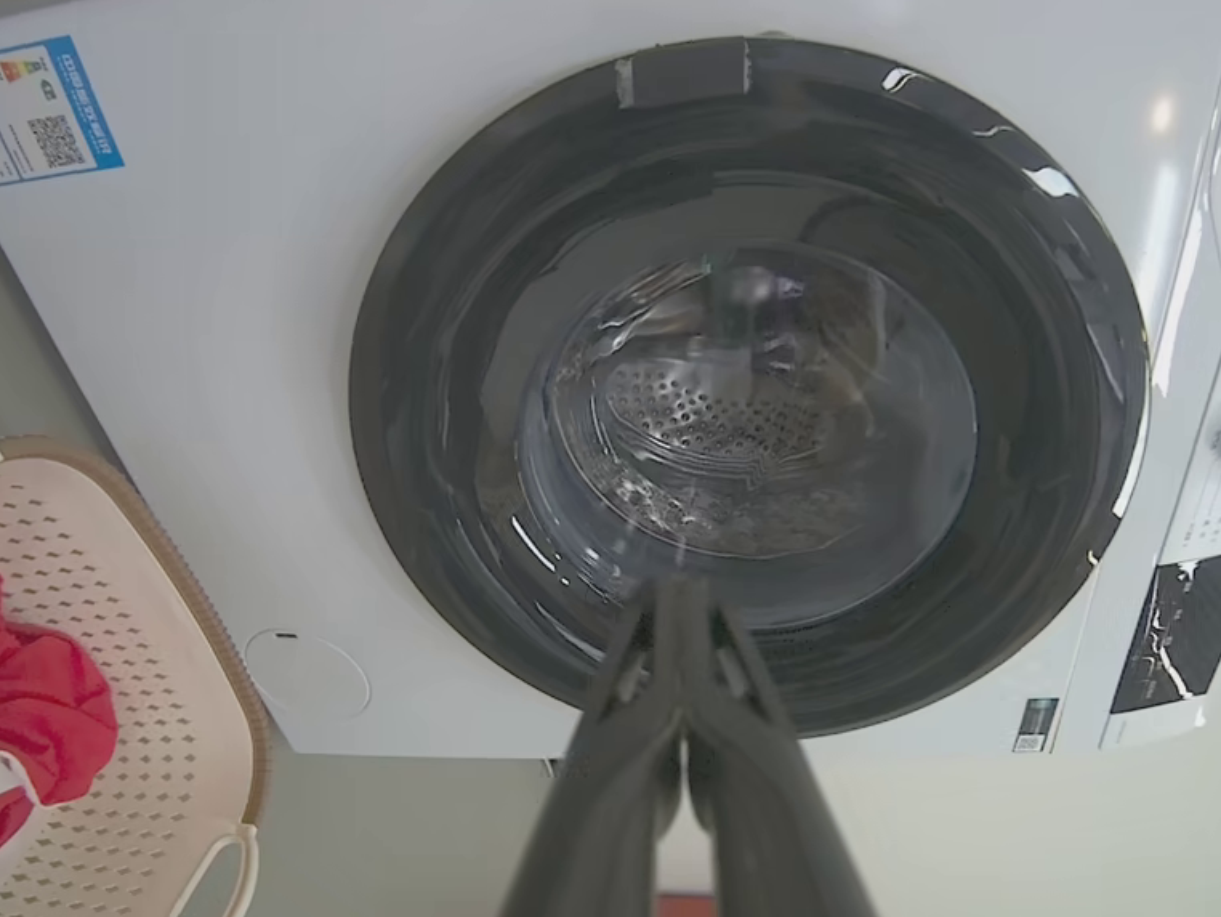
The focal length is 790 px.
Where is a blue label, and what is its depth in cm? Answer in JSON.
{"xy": [18, 113], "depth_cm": 44.9}
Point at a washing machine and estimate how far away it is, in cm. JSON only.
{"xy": [194, 411], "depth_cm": 55.4}
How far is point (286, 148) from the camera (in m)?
0.451
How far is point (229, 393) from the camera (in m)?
0.543
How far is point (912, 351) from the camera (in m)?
0.527
